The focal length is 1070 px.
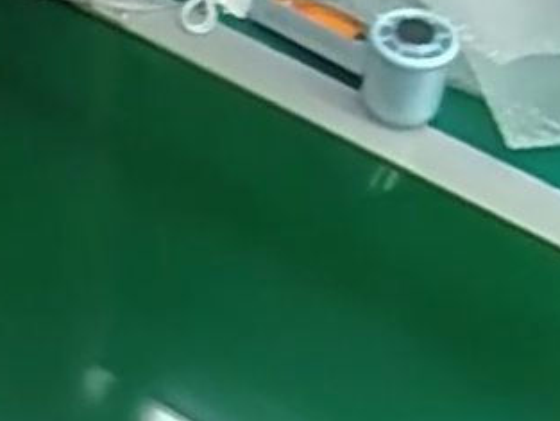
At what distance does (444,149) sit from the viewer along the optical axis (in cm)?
74.0

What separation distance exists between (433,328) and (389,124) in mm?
303

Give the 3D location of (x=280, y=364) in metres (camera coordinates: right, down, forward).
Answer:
(0.000, 0.143, 1.003)

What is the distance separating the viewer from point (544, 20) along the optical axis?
769 millimetres

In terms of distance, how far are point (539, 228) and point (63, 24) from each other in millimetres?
362

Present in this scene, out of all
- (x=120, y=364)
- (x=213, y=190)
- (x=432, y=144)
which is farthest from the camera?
(x=120, y=364)

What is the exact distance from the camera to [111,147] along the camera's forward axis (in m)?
0.797

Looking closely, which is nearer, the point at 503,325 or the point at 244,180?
the point at 244,180

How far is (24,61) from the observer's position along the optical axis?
30.77 inches

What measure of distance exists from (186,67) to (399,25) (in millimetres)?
155

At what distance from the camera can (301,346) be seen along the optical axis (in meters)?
1.011

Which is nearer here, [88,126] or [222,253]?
[88,126]

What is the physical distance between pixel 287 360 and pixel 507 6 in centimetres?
39.5

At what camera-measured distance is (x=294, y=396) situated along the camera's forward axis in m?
1.027

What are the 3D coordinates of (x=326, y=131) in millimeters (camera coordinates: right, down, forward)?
(33, -56, 771)

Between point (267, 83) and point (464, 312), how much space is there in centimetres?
33.3

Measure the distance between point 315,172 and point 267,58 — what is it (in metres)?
0.095

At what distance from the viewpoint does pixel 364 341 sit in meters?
1.012

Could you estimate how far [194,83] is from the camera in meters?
0.773

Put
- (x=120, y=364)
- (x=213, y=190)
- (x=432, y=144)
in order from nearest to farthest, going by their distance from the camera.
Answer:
(x=432, y=144) < (x=213, y=190) < (x=120, y=364)

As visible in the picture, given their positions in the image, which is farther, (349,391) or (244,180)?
(349,391)

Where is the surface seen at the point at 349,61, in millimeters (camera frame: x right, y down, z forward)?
(47, -101, 742)

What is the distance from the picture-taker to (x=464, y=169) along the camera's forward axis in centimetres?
73.3
